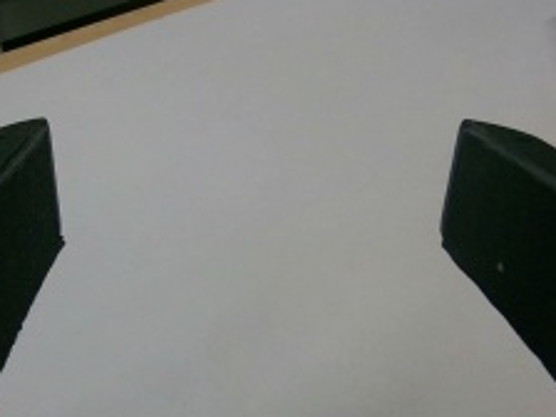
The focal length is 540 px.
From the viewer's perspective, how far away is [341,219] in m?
0.286

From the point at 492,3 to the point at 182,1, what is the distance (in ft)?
1.062

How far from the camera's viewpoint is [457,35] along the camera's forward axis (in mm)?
458

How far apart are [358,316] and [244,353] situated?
0.051 metres

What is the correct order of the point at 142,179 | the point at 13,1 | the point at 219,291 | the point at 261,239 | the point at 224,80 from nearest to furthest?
the point at 219,291, the point at 261,239, the point at 142,179, the point at 224,80, the point at 13,1

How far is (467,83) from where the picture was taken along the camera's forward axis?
1.289 ft

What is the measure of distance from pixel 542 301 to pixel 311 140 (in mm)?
262

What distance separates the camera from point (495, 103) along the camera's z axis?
0.371 metres

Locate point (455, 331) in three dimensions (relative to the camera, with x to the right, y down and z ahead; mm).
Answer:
(71, 49, 231)

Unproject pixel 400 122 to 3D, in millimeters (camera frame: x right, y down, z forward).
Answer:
(78, -56, 357)

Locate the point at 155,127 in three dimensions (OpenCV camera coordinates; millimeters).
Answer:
(-86, -56, 368)

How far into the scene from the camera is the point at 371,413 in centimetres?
20.4

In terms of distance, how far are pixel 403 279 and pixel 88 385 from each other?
144 mm

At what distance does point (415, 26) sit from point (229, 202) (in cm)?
28.3

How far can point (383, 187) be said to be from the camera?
0.306 meters

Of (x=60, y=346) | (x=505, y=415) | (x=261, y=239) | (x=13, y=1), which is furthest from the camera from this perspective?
(x=13, y=1)

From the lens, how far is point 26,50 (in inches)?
20.27

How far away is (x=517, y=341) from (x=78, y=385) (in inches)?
6.86

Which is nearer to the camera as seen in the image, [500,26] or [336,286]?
[336,286]

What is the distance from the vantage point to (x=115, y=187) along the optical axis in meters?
0.317

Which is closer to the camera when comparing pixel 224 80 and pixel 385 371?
pixel 385 371

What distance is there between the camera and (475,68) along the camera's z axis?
16.14 inches

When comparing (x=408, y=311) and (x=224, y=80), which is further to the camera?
(x=224, y=80)
